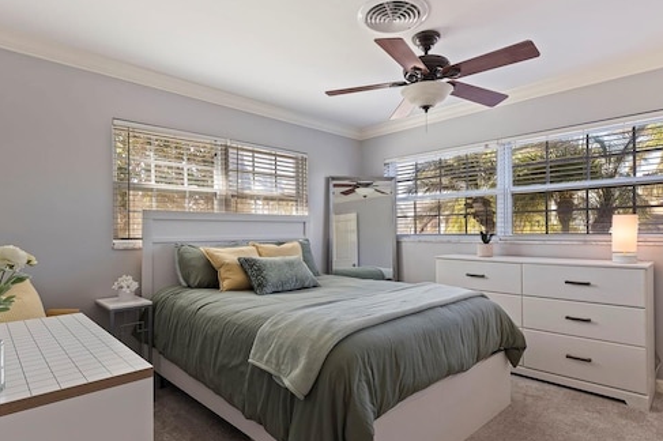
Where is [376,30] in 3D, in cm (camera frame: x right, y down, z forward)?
(28, -116, 248)

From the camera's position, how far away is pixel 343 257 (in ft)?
15.1

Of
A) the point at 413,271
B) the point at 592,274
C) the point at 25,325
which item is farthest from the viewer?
the point at 413,271

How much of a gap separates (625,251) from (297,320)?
250 centimetres

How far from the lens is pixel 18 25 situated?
2.57 m

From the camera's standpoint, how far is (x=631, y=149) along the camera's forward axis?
3.08 m

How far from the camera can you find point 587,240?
10.6 ft

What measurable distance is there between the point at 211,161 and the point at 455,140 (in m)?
2.43

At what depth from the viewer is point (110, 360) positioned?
121 centimetres

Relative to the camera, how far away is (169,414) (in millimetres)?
2520

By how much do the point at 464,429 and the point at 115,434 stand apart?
184 cm

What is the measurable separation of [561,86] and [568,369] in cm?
230

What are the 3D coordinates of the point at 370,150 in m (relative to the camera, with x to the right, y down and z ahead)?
(0.50, -0.87, 5.00)

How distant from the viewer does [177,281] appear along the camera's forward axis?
329 cm

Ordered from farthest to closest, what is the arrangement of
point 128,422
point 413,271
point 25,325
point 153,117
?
point 413,271, point 153,117, point 25,325, point 128,422

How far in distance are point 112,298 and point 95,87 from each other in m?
1.58

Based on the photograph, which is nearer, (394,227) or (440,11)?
(440,11)

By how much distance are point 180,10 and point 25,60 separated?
1.26 m

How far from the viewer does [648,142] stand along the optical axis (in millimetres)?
3010

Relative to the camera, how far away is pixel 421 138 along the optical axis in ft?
14.6

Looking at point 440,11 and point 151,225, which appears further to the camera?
point 151,225

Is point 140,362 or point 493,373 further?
point 493,373

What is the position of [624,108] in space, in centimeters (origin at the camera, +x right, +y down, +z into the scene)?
(227, -87, 307)
